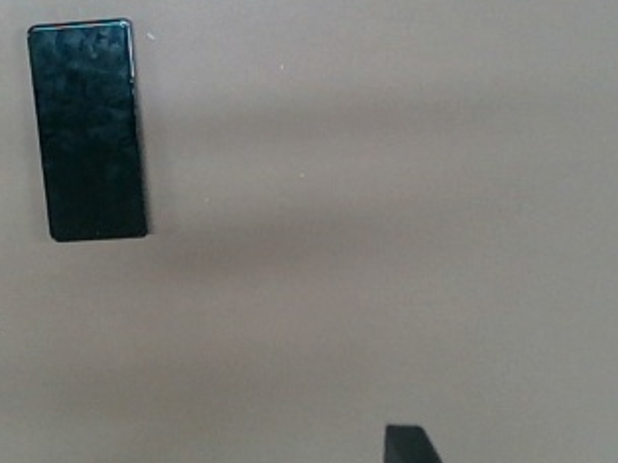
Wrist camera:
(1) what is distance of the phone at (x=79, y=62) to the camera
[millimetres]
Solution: Roughly 539 mm.
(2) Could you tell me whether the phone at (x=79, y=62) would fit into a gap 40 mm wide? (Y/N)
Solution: N
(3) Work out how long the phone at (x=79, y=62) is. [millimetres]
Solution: Best guess, 158 mm.
